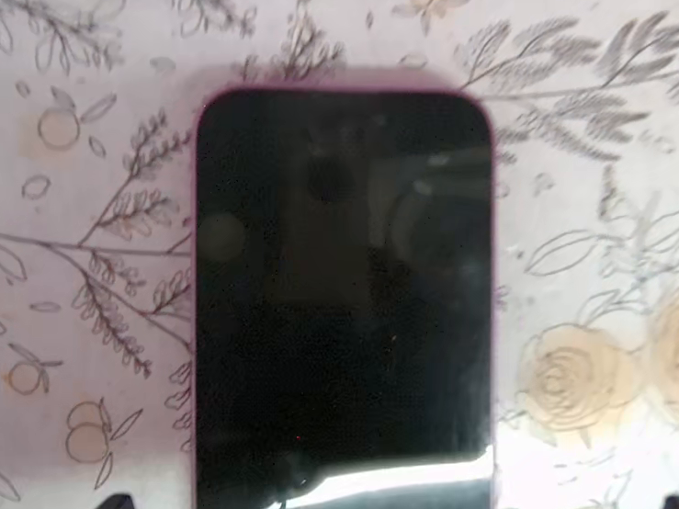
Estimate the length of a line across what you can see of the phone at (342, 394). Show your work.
True span: about 6.9 cm
Edges: (196, 394), (490, 395)
Span in pixels = sqrt((490 - 196)^2 + (395 - 394)^2) = 294 px
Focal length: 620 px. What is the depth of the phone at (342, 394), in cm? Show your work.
Depth = focal length * true span / span in pixels = 620 * 6.9 / 294 = 14.6 cm
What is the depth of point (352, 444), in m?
0.147
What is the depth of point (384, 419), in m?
0.148
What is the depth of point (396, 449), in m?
0.148
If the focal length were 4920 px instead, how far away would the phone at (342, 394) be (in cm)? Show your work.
Depth = focal length * true span / span in pixels = 4920 * 6.9 / 294 = 115.5 cm
